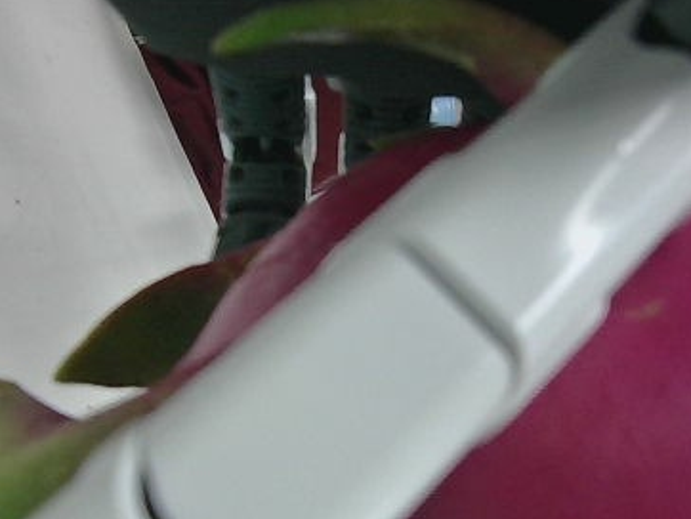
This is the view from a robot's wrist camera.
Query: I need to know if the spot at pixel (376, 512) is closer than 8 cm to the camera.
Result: Yes.
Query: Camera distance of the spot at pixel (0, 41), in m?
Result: 0.88 m.
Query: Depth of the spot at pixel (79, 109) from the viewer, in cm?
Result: 101 cm.
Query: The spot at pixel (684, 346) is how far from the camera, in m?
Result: 0.07 m.
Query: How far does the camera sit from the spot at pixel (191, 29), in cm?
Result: 10 cm.
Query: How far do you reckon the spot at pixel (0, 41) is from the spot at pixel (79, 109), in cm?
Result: 14 cm.
